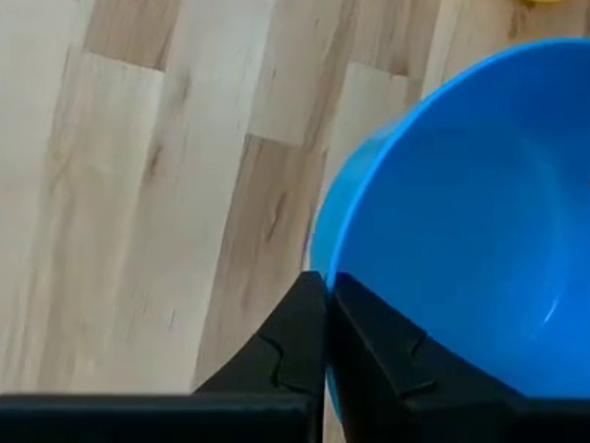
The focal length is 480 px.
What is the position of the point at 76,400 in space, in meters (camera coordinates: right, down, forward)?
(-0.016, 0.013, 0.035)

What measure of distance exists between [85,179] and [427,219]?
162 millimetres

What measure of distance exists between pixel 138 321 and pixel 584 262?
19.0 cm

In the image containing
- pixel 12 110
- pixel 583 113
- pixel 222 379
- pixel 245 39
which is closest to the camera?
pixel 222 379

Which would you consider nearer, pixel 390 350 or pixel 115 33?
pixel 390 350

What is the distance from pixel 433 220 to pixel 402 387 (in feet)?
0.29

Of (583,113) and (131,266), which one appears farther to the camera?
(131,266)

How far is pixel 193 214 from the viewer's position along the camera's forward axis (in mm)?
238

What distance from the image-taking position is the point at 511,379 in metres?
0.15

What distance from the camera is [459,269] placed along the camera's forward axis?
0.494ft

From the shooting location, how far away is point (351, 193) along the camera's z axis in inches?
4.01

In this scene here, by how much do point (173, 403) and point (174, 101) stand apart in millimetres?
216

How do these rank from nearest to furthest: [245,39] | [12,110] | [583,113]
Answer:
[583,113], [12,110], [245,39]

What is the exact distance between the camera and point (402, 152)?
13.2 cm

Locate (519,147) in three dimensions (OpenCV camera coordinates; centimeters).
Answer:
(6.7, -2.2, 14.5)

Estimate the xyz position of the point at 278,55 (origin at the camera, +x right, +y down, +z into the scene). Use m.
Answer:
(-0.008, -0.084, 0.244)

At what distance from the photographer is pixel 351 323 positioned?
0.08m

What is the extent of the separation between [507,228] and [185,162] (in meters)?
0.15

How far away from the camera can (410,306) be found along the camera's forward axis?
0.478 feet

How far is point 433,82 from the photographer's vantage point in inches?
10.43

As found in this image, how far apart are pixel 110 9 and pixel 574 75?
19.7cm

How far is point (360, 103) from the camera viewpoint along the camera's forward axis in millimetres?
255
